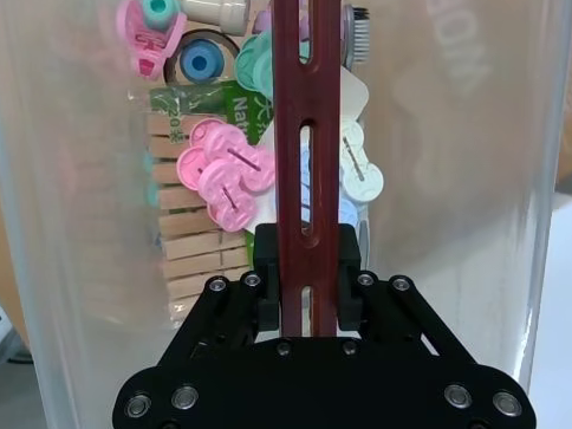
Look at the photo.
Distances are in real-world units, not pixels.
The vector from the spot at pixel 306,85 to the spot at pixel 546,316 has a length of 16.9 in.
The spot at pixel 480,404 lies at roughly 4.3 in from the camera.
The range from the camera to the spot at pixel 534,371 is 18.6 in.
